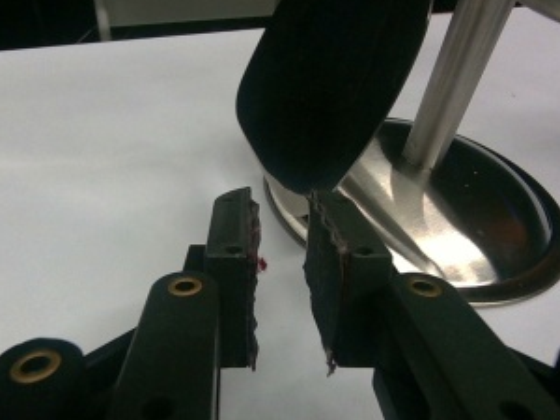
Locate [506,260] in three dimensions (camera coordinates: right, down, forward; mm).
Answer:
(93, 21, 175)

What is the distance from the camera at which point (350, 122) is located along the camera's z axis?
0.449 ft

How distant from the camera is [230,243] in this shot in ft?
0.255

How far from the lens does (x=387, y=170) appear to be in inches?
7.84

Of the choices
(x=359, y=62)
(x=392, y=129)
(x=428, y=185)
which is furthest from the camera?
(x=392, y=129)

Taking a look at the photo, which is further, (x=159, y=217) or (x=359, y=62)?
(x=159, y=217)

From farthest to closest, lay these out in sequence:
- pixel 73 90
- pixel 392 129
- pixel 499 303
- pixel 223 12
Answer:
pixel 223 12 > pixel 73 90 > pixel 392 129 > pixel 499 303

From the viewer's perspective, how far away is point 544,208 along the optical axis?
20.1 centimetres

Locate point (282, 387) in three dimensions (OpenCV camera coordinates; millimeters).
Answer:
(1, 55, 125)

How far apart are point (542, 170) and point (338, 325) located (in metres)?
0.219

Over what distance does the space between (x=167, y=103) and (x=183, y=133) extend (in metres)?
0.039

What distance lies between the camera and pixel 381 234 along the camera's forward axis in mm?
173

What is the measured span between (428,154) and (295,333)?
0.333ft

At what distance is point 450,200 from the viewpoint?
0.626 feet

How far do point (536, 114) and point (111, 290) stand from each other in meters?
0.304

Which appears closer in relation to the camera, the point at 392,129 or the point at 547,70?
the point at 392,129

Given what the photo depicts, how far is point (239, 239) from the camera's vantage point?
79mm

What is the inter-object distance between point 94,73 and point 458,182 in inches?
9.71

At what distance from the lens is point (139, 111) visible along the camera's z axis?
0.802 feet

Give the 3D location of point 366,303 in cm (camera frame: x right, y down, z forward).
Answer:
(1.6, 1.7, 7.7)

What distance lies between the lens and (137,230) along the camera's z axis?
6.57 inches

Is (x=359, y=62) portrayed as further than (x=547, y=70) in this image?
No
